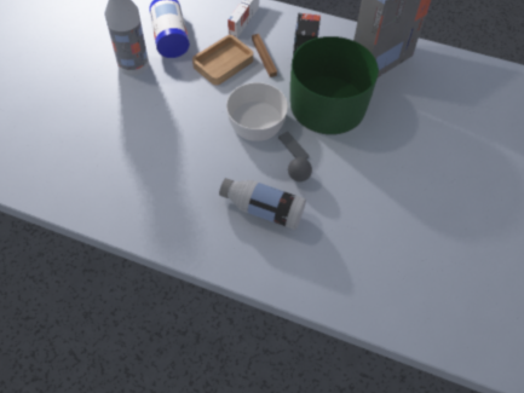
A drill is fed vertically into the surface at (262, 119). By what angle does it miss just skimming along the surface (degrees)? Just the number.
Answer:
90
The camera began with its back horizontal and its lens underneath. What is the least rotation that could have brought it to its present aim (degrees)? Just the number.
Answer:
31
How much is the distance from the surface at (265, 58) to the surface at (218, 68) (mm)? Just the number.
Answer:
91
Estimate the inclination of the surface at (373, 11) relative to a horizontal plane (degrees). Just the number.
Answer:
90
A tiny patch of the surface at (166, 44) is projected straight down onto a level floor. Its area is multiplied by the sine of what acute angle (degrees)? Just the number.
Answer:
1
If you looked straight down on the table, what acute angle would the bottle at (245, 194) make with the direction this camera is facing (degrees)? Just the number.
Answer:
70
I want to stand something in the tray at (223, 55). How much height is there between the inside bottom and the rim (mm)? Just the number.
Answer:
15
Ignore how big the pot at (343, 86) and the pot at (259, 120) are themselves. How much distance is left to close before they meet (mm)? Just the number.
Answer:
11
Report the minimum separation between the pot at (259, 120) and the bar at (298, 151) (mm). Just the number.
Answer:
7
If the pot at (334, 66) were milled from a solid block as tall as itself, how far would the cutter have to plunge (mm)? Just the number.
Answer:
96
